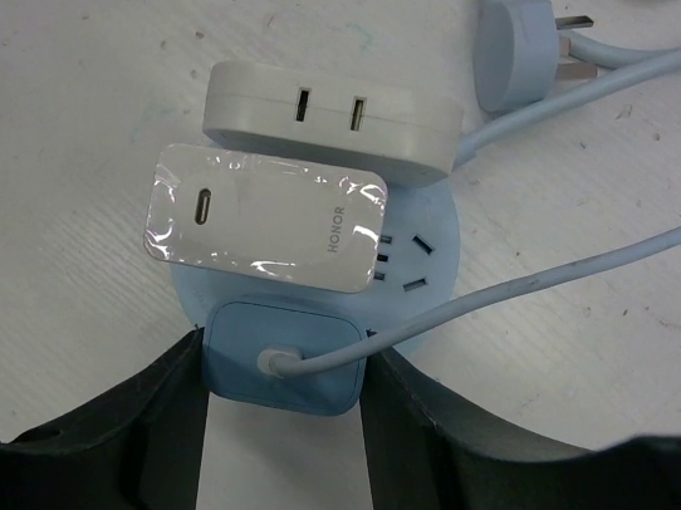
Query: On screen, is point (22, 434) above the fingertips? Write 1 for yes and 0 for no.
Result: 0.
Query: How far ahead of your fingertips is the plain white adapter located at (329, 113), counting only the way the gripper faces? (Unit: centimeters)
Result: Looks like 2.0 cm.
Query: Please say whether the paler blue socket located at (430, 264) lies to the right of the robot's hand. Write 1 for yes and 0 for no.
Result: 1
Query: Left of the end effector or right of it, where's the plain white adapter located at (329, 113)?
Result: Easy: right.
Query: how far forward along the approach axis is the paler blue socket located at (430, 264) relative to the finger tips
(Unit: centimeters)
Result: Around 3.8 cm to go.
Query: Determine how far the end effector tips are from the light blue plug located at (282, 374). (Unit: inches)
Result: Looks like 1.1 in.
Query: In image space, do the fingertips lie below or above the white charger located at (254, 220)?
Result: In the picture, the fingertips are below the white charger located at (254, 220).
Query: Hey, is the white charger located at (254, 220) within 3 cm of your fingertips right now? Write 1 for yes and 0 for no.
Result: 0
